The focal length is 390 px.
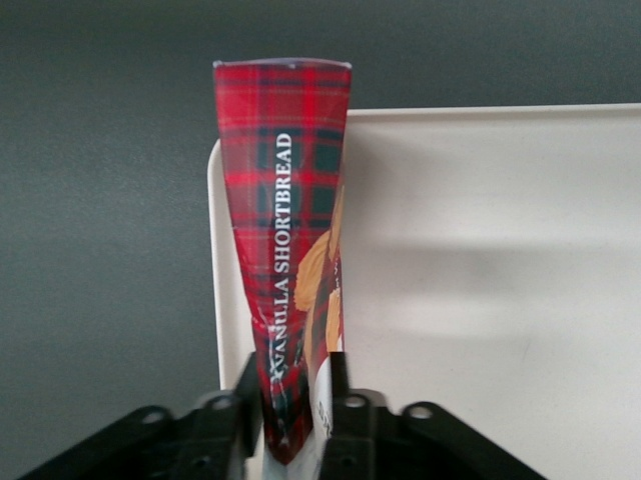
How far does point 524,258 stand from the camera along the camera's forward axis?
0.765 feet

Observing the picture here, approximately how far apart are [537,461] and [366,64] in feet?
0.878

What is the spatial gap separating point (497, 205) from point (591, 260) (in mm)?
68

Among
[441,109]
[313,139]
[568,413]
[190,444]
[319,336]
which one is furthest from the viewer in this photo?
[568,413]

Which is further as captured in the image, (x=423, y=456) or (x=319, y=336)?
(x=319, y=336)

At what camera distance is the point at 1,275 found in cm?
22.9

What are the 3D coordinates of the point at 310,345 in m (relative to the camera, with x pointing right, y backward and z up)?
(-0.004, -0.132, -0.034)

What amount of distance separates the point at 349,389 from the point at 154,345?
0.514 feet

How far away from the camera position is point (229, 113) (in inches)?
4.43

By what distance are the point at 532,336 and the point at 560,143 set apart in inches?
4.62

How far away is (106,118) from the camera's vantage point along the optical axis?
0.729ft

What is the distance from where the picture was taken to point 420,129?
224 millimetres

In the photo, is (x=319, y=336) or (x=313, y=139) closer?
(x=313, y=139)

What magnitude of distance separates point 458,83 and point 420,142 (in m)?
0.041

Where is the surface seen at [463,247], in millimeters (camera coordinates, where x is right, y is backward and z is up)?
(83, -231, -1)

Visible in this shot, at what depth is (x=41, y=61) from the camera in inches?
8.60

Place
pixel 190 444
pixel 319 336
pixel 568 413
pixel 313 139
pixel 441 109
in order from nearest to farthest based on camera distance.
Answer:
pixel 190 444 < pixel 313 139 < pixel 319 336 < pixel 441 109 < pixel 568 413

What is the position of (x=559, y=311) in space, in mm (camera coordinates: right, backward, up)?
(145, -237, -41)

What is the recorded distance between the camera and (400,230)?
23.0cm

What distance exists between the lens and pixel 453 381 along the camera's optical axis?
239 millimetres

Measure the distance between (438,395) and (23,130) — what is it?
29.1 cm

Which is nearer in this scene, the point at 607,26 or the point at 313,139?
the point at 313,139

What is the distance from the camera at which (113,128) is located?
0.731 feet
